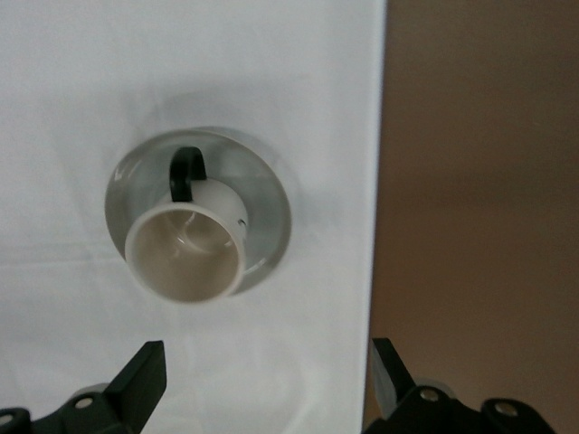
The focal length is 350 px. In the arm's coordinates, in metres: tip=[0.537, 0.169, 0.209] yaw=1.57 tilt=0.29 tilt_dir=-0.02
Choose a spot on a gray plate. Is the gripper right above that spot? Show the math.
Gray plate: at (263, 192)
Where the gripper would land: (279, 198)
Gap right in the image ≈ -0.015 m
Gap up in the image ≈ 0.007 m
Image right, in the arm's axes = (cos(yaw), sin(yaw)) = (cos(1.57), sin(1.57)) = (0.001, 1.000)
Image up, in the arm's axes = (-sin(yaw), cos(yaw)) = (-1.000, 0.001)
Move = gap right * image right + gap up * image up = -0.015 * (0.001, 1.000) + 0.007 * (-1.000, 0.001) = (-0.007, -0.015) m
Goal = tip + move = (0.537, 0.169) + (-0.007, -0.015) = (0.530, 0.154) m
Distance to move = sqrt((-0.007)^2 + (-0.015)^2) = 0.017 m
Lined up (within 0.02 m)? 0.017 < 0.02, so yes
